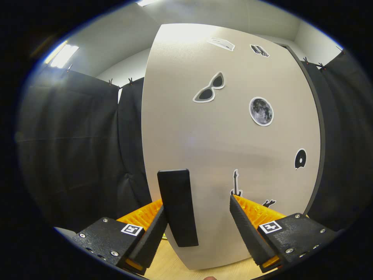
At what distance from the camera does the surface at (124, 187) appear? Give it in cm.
90.1 cm

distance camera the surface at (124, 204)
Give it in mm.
834 mm

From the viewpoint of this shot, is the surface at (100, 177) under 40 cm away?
no

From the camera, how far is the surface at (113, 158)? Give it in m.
0.923 m

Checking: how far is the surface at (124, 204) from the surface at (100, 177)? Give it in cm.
32.2 cm

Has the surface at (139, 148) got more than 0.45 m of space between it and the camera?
yes

